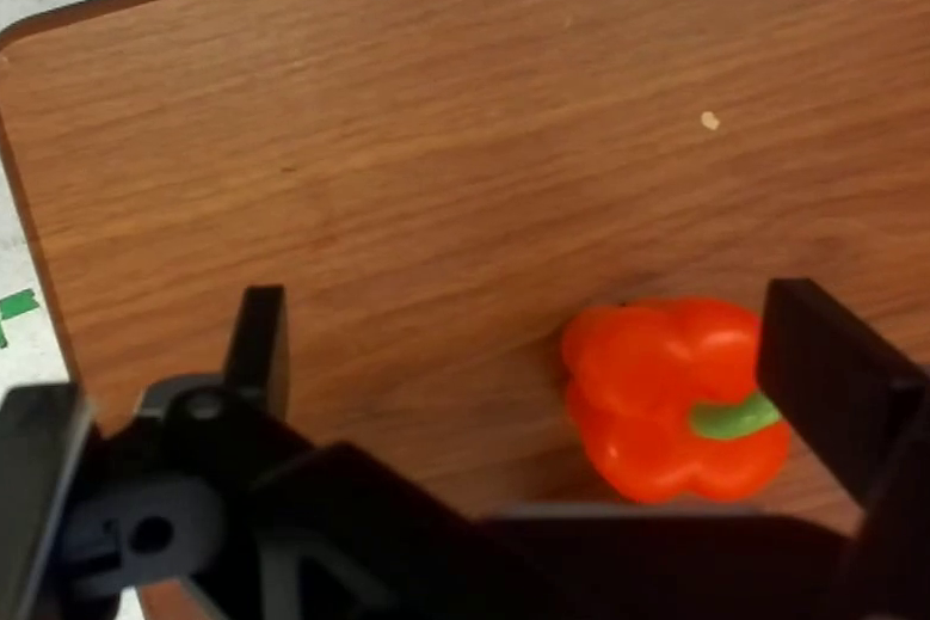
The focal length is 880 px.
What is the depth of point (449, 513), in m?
0.09
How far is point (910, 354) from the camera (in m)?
0.25
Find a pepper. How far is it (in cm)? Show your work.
Location: (682, 428)
Edge pixels: (667, 300), (685, 491)
Apparent size = √((685 − 667)² + (491 − 300)²) = 192 px
True size ≈ 4.1 cm
Depth = focal length × true size / apparent size = 880 × 4.1 / 192 = 18.8 cm
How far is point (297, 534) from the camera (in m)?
0.09
